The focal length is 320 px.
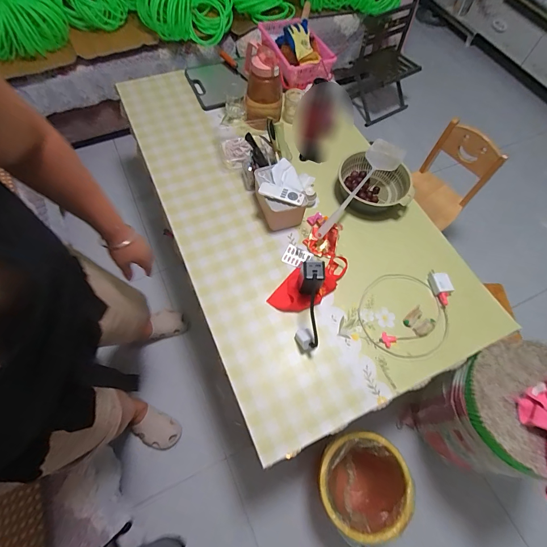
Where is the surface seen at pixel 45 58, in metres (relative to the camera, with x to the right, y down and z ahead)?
(-0.958, -0.906, 1.363)

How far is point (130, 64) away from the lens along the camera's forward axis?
4.718 ft

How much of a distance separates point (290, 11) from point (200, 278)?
4.532 ft

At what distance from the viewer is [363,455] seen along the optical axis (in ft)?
3.568

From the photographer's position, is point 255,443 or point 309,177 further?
point 309,177

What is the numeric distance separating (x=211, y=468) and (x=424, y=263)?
3.351 ft

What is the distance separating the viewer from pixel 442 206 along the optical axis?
1.323 m

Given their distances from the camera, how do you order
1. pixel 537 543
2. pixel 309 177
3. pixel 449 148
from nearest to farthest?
pixel 309 177 < pixel 449 148 < pixel 537 543

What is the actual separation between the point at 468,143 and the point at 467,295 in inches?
25.97

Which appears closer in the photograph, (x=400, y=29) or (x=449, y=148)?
(x=449, y=148)

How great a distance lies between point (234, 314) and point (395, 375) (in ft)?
1.410

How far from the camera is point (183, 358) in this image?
49.77 inches

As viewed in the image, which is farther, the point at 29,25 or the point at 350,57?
the point at 350,57

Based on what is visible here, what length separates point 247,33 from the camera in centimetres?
150.1

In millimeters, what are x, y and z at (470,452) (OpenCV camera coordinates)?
(540, 491, 888)

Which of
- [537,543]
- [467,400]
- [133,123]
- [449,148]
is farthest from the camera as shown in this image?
[537,543]

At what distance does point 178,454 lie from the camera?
3.864ft

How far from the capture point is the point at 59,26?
1346 millimetres

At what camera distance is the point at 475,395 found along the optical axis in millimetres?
785

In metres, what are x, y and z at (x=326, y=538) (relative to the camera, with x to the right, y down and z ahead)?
(0.179, 0.892, 1.092)

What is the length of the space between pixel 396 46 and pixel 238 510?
229.8cm

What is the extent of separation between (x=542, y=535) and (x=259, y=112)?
2.224m

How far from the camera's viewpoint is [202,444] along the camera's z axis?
1.209 m
